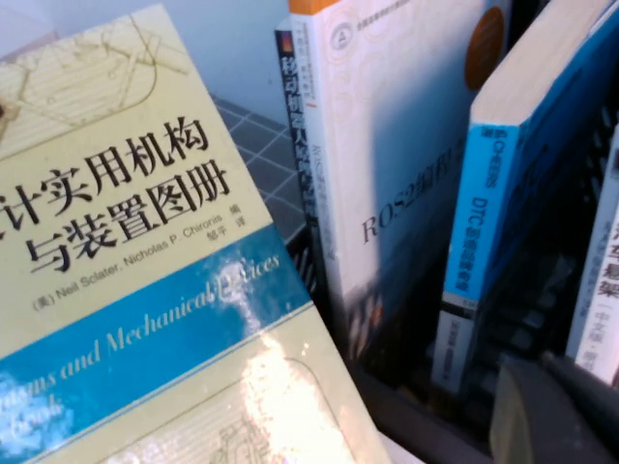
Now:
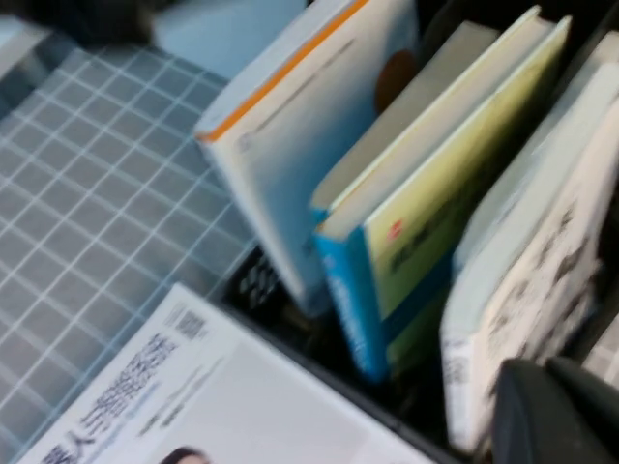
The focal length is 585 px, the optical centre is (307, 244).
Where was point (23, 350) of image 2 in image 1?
out of view
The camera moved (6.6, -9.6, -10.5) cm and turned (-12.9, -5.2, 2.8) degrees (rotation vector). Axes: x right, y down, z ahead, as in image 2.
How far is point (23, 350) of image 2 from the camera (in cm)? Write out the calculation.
In image 1: out of view, so can't triangulate
Estimated depth ≈ 56.6 cm
